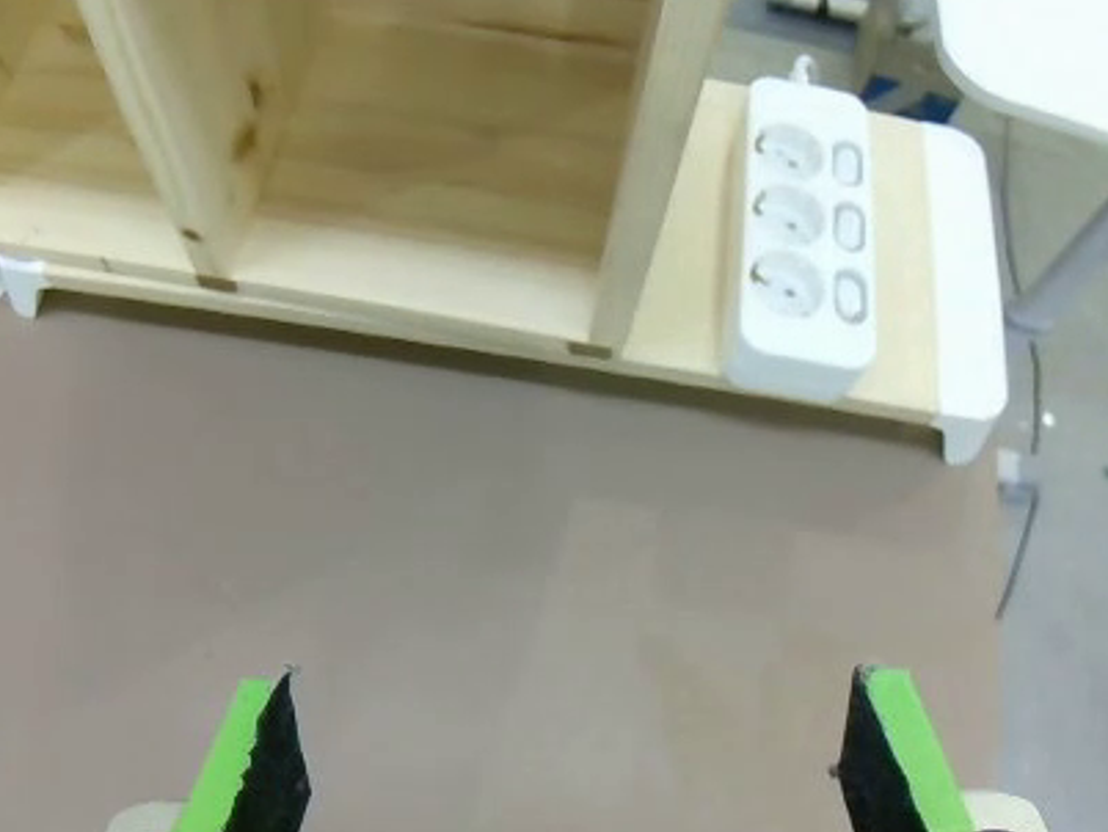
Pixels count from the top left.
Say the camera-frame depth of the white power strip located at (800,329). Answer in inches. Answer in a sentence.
Measured from the camera, the white power strip located at (800,329) is 18.1 in away.
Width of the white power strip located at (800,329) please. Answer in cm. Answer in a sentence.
From the image, the width of the white power strip located at (800,329) is estimated at 7.4 cm.
